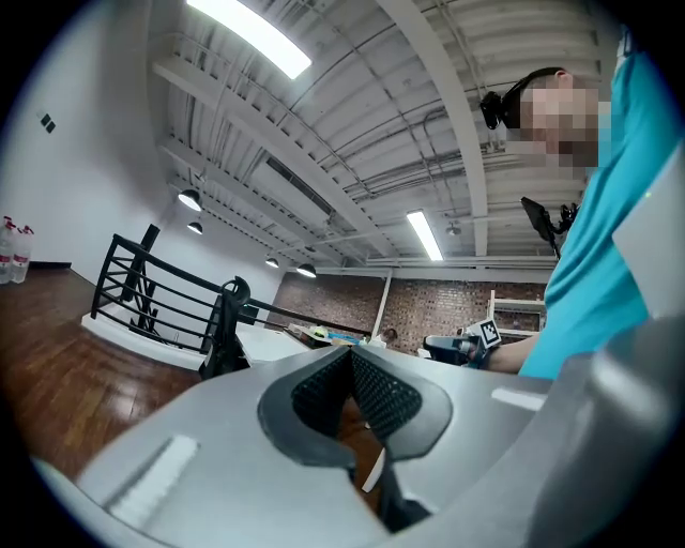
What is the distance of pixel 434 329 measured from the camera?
273.0 centimetres

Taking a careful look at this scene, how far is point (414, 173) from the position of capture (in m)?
1.94

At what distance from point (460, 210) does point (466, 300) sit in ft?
5.45

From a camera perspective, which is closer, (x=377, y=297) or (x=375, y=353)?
(x=375, y=353)

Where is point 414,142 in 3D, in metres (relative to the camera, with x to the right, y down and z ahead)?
(0.815, -1.517, 1.570)

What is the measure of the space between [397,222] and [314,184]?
61.35 inches

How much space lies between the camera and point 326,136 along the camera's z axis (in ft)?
5.67

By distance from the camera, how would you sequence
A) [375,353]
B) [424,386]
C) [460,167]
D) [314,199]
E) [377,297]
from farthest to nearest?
[377,297]
[314,199]
[460,167]
[375,353]
[424,386]

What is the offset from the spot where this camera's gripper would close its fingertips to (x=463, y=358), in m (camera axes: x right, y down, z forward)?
(0.190, 0.097, 0.109)

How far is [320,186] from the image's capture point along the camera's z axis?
7.500 ft

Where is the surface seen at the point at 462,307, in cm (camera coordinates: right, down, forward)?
(217.8, 72.2, 262.5)

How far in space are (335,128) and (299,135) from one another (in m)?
0.51

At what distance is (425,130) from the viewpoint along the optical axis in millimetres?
1400

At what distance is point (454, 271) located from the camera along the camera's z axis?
300.1 centimetres

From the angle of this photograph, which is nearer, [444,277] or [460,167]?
[460,167]

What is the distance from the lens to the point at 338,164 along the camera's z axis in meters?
2.07

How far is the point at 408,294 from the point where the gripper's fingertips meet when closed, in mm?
3503

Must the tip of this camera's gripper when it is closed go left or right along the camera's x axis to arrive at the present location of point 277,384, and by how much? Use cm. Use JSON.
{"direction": "left", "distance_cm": 3.8}

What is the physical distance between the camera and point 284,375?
6.7cm

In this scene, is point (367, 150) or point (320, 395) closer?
point (320, 395)

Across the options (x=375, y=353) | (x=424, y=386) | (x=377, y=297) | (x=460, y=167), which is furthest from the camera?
(x=377, y=297)

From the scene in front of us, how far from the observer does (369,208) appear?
8.740 feet

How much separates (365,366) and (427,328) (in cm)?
328.9

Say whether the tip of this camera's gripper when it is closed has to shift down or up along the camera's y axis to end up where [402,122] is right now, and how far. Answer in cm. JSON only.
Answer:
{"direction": "up", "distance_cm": 170.6}

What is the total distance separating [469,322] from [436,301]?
0.75m

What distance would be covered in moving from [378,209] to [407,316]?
214.9 centimetres

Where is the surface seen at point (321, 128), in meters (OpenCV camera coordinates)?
(-0.313, -1.760, 1.647)
